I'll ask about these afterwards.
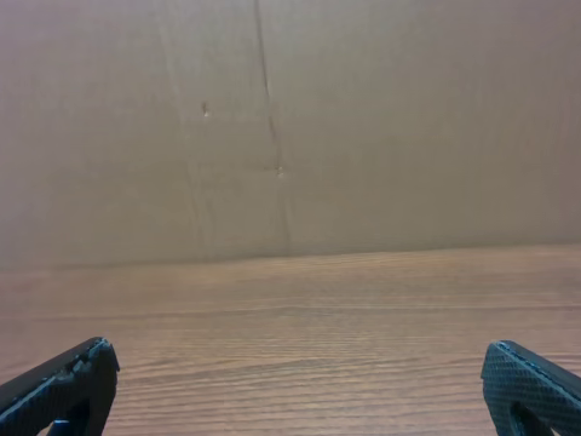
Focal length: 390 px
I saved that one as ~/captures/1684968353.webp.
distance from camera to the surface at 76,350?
The z-distance from the camera to the surface at 76,350 is 8.3 cm.
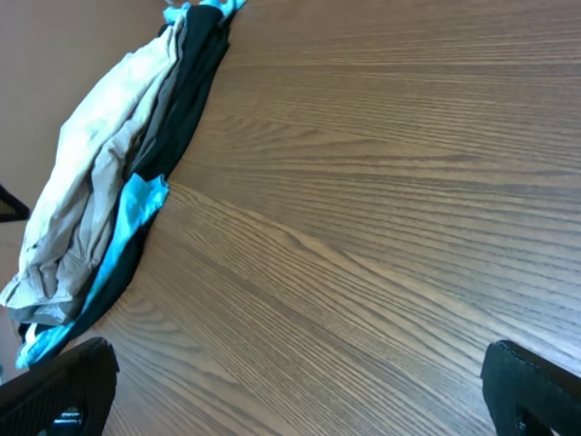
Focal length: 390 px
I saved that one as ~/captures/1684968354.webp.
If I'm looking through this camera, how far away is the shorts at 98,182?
Measured from the camera, the shorts at 98,182 is 59.5 cm away.
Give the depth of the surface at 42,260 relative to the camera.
The distance from the camera to the surface at 42,260 is 57.9 cm.
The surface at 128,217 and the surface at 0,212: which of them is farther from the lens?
Comparing how far the surface at 128,217 and the surface at 0,212 are from the camera, the farther is the surface at 128,217.
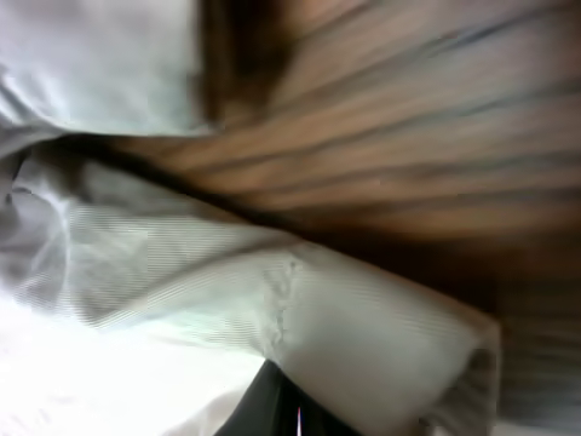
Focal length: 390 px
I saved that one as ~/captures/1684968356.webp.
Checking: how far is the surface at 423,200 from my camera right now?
From where the picture was taken, the surface at 423,200 is about 6.4 cm away.
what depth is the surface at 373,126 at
The surface at 373,126 lies at roughly 6.4 cm from the camera.
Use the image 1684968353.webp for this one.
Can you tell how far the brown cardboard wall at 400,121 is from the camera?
From the lens, the brown cardboard wall at 400,121 is about 58.8 cm away.
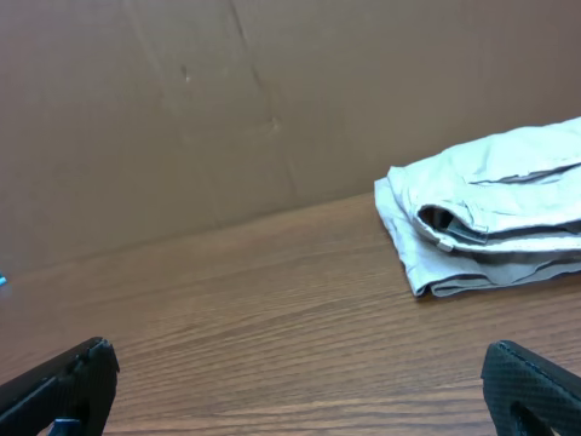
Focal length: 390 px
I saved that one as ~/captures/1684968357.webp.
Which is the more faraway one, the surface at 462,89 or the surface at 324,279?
Between the surface at 462,89 and the surface at 324,279, the object deeper in the scene is the surface at 462,89.
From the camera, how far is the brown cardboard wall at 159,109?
From where the picture was taken, the brown cardboard wall at 159,109 is about 61.2 cm away.
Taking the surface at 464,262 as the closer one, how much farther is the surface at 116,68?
With the surface at 464,262 set to zero depth, the surface at 116,68 sits at 23.0 cm.
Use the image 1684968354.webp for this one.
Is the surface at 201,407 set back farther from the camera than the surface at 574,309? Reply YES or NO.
YES
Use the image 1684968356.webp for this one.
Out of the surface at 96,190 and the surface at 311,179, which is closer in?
Of the surface at 96,190 and the surface at 311,179, nearest the camera position is the surface at 311,179.
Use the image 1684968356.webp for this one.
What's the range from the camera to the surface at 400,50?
Seen from the camera, the surface at 400,50 lies at a depth of 5.7 cm.
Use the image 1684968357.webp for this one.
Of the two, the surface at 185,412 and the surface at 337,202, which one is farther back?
Of the surface at 185,412 and the surface at 337,202, the more remote from the camera is the surface at 337,202.
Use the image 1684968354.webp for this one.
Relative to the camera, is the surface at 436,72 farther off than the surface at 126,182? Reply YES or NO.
NO
